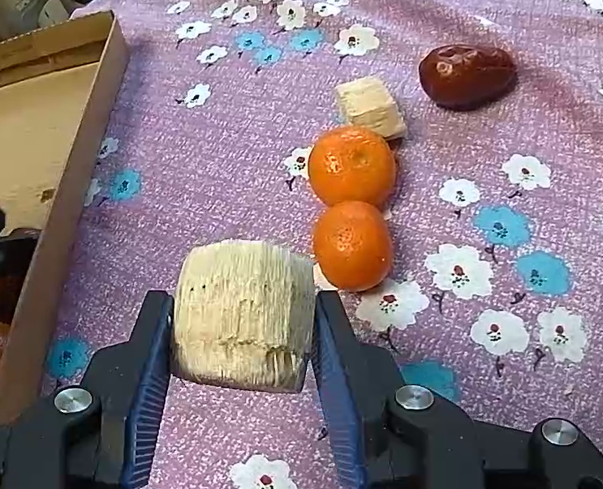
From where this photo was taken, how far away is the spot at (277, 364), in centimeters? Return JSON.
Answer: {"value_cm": 10.1}
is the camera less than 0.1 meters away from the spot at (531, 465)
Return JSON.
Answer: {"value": true}
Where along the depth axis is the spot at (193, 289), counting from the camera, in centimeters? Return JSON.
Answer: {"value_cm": 10.7}
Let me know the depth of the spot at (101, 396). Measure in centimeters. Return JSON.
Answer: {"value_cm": 7.9}
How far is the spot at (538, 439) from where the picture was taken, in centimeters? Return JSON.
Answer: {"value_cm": 7.1}
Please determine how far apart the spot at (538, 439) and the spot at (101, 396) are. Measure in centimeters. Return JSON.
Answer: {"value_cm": 7.3}
